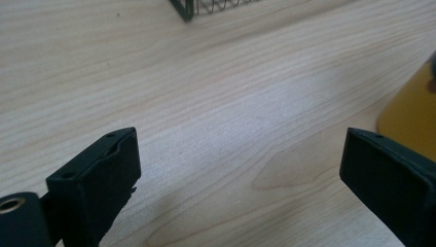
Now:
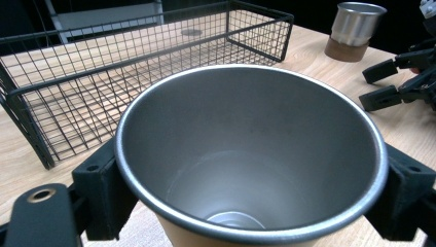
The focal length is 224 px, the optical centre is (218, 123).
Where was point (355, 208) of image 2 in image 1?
moved
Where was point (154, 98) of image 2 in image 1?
out of view
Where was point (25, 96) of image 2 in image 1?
out of view
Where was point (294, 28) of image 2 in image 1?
out of view
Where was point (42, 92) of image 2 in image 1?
out of view
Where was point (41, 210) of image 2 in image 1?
on the gripper
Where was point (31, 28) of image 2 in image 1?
out of view
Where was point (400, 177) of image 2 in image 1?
on the gripper
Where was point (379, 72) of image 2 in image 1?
out of view
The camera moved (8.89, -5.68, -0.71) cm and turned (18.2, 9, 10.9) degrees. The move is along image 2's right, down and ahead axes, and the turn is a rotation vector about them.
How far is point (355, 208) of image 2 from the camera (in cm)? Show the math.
Same point in image 1: it moved, so can't triangulate
Depth: about 4.9 cm
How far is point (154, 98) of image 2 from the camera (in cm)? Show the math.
Same point in image 1: out of view, so can't triangulate
Depth: about 8.2 cm
